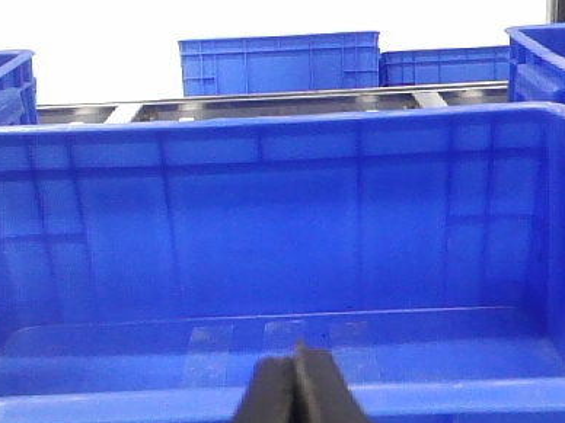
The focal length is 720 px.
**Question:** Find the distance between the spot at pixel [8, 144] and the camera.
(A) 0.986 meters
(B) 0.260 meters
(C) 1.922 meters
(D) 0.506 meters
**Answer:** (D)

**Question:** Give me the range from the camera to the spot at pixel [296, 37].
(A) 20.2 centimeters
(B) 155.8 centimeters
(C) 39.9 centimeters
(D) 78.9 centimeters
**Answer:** (B)

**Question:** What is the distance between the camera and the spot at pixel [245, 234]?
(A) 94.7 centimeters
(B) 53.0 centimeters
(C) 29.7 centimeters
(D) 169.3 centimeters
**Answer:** (B)

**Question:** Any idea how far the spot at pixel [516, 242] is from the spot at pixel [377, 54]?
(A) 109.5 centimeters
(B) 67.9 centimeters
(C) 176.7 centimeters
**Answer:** (A)

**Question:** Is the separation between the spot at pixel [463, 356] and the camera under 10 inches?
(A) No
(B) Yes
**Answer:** (A)

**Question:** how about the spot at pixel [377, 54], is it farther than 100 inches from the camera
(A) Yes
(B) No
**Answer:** (B)

